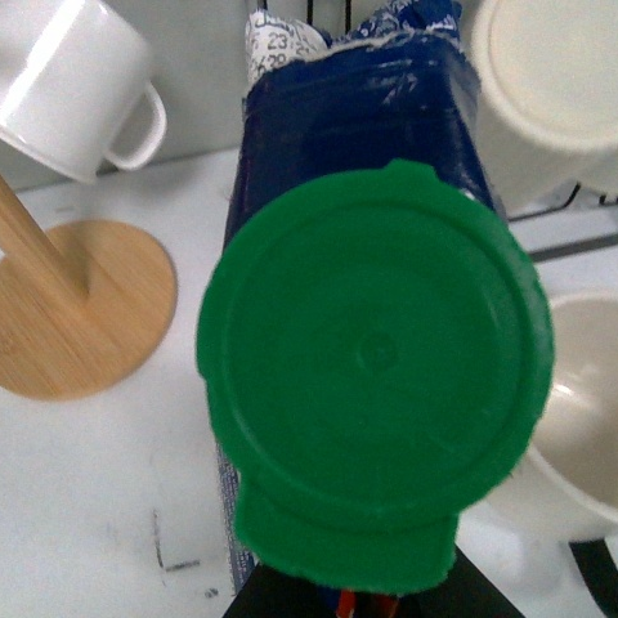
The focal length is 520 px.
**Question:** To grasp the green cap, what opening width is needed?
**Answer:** Around 3.7 cm across.

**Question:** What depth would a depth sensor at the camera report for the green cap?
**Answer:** Looks like 5.6 cm.

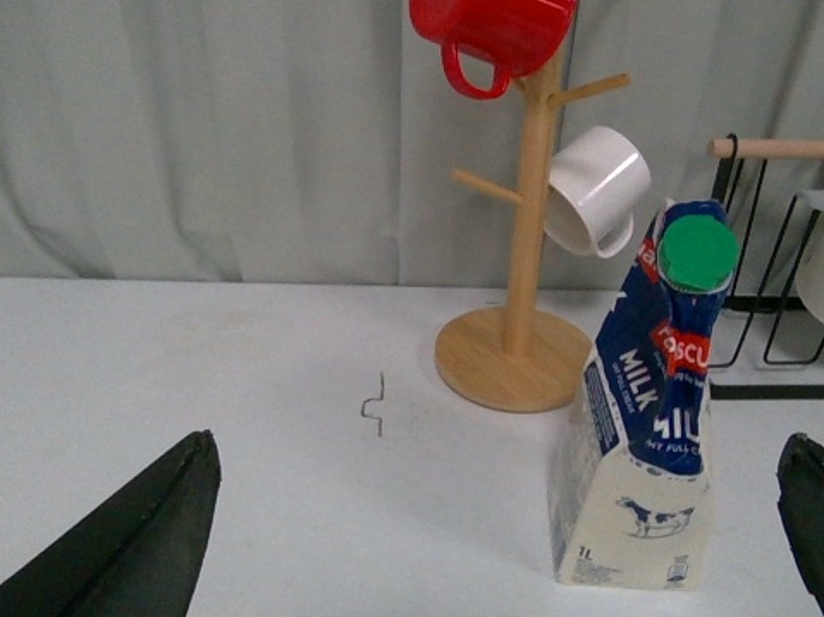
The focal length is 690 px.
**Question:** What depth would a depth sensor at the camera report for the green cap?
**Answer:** Looks like 27.6 cm.

